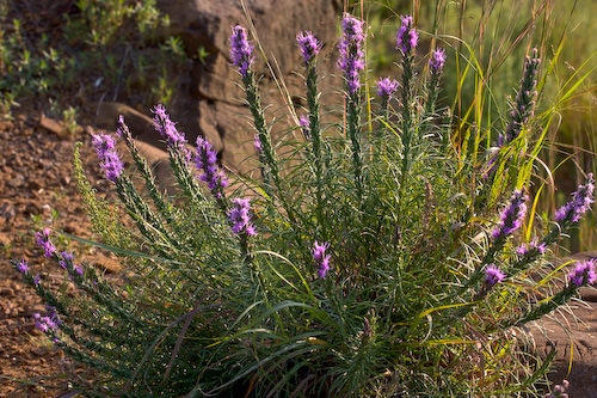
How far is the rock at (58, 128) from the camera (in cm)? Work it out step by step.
Endpoints: (39, 117), (73, 137)
Actual size ~ 27.5 cm
Size in pixels = sqrt((73 - 39)**2 + (137 - 117)**2) = 39 px
Focal length ~ 640 px
Distance = focal length * actual size / size in pixels = 640 * 27.5 / 39 = 451.3 cm
